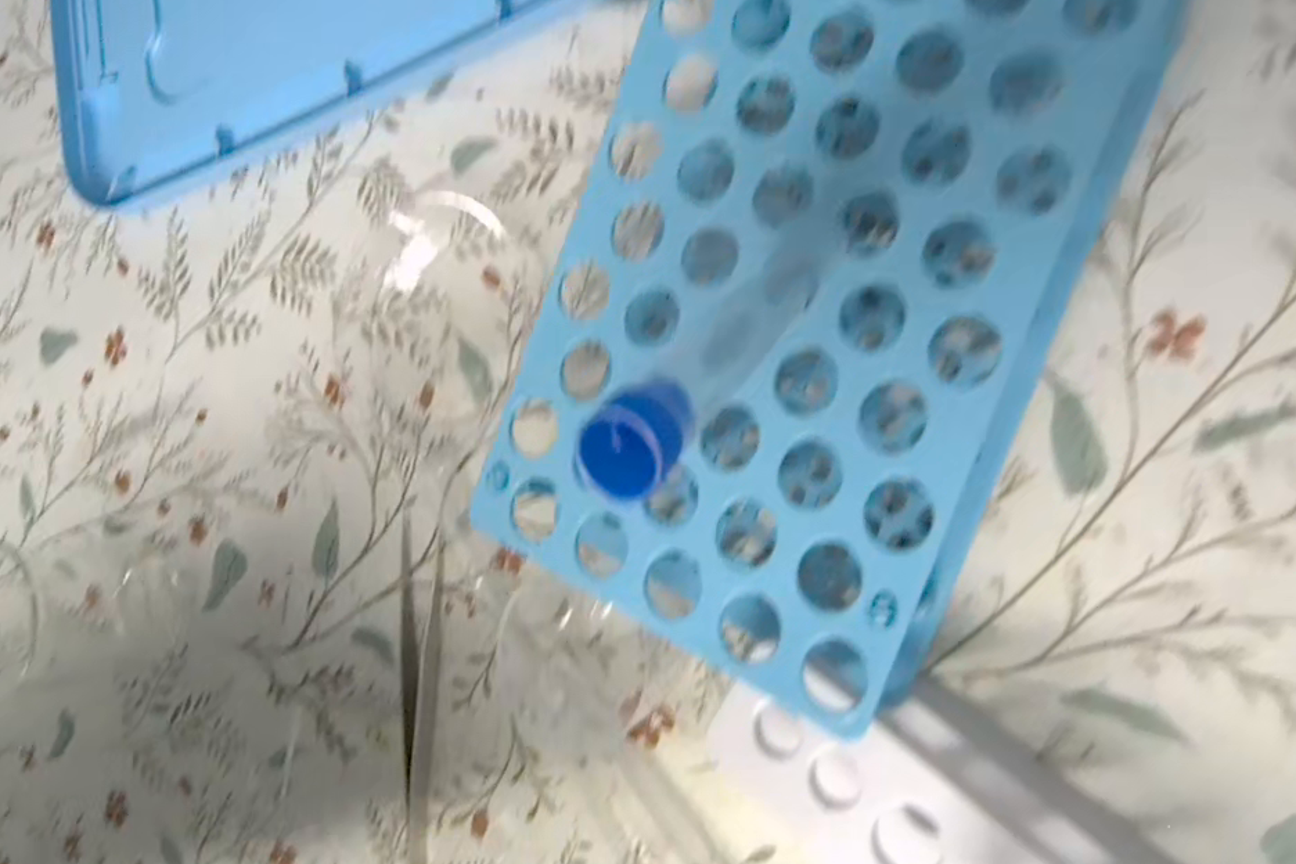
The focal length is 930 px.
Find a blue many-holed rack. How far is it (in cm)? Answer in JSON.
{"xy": [909, 39], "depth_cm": 23.0}
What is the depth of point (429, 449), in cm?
36.2
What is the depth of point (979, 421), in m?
0.216
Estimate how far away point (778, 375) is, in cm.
23.9
